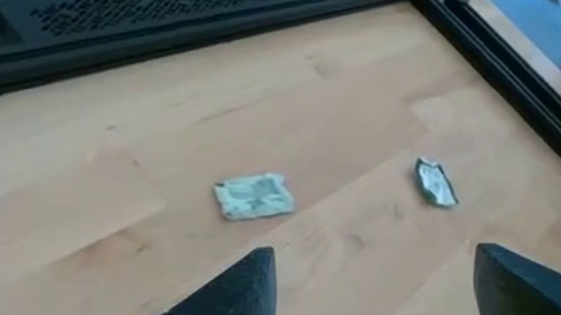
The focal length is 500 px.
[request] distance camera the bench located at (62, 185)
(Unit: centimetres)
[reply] 30.3 centimeters
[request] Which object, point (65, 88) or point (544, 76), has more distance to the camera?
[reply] point (544, 76)
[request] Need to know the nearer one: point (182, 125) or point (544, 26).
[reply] point (182, 125)
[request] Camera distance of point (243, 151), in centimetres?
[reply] 36.9 centimeters
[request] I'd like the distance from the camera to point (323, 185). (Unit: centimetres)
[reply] 38.0 centimeters
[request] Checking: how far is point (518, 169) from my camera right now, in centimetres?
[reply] 49.4 centimeters
